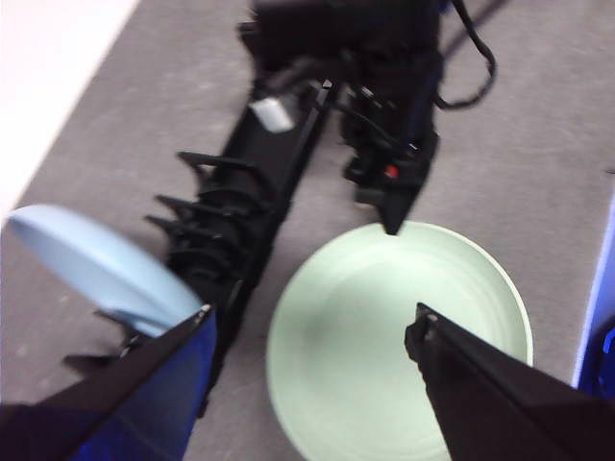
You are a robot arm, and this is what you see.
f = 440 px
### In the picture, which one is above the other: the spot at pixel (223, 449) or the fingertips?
the fingertips

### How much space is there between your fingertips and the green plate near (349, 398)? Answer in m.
0.253 metres

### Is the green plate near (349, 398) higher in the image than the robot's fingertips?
no

